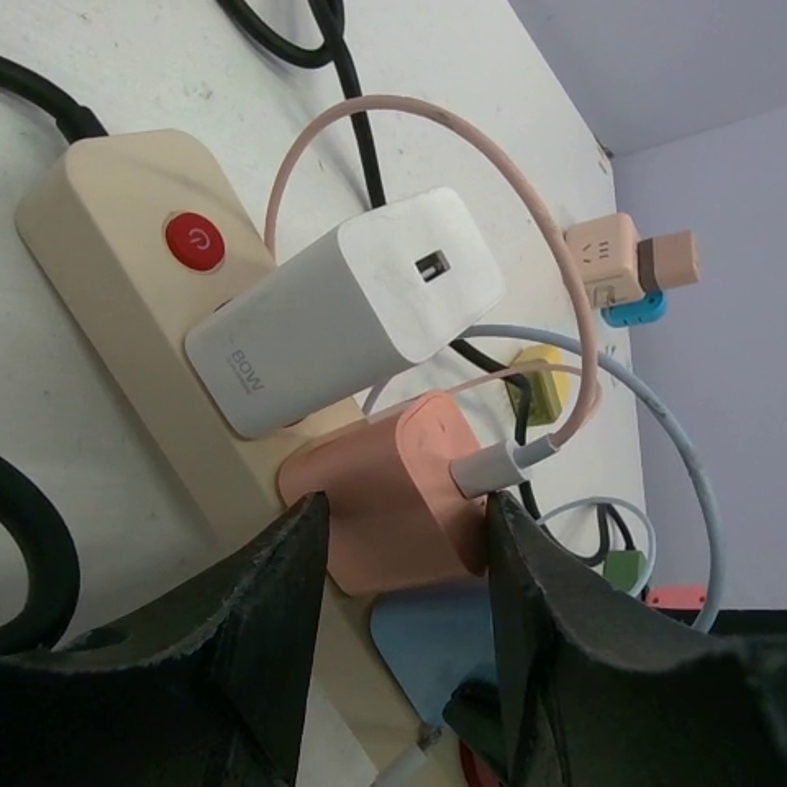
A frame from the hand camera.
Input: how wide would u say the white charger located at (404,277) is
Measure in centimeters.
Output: Something like 2.9 centimeters.
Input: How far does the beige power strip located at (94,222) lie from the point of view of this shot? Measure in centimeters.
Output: It's about 14.3 centimeters away.
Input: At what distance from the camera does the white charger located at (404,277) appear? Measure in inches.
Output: I'd say 5.0 inches.
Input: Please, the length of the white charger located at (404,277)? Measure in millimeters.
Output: Approximately 73 millimeters.
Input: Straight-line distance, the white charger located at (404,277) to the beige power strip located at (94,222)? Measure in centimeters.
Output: Close to 7.5 centimeters.
